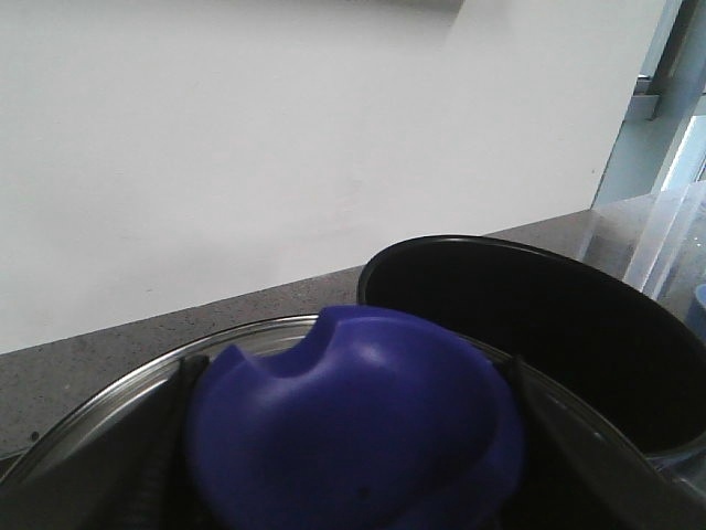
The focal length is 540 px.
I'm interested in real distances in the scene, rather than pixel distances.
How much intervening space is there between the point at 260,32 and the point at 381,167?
0.586 feet

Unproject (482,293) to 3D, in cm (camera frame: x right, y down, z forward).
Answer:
(8.5, 3.3, 35.7)

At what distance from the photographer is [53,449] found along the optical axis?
0.439 feet

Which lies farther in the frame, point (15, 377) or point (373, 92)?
point (373, 92)

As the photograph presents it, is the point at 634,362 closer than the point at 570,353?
Yes

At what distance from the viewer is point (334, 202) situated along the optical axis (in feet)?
1.651

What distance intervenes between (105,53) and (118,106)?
33mm

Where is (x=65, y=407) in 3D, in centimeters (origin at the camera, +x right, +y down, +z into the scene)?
(-18.4, 10.5, 35.1)

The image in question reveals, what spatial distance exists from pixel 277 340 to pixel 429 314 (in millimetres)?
189

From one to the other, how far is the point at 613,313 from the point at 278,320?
0.708ft

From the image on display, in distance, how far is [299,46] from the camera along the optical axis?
406 millimetres

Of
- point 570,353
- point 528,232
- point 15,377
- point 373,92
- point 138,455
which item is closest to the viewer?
point 138,455

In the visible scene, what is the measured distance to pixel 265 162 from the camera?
43.7cm

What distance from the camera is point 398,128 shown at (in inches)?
20.01

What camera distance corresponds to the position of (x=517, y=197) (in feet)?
2.269

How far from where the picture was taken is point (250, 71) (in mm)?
392

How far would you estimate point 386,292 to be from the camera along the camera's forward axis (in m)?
0.316

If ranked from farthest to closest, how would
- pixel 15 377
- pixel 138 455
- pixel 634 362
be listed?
pixel 15 377 → pixel 634 362 → pixel 138 455

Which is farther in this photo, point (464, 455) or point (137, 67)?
point (137, 67)

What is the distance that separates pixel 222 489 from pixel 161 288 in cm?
38.6

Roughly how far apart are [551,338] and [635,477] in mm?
301

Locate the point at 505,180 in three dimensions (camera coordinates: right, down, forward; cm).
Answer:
(18.3, -7.5, 65.7)

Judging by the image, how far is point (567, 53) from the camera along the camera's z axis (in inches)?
24.04
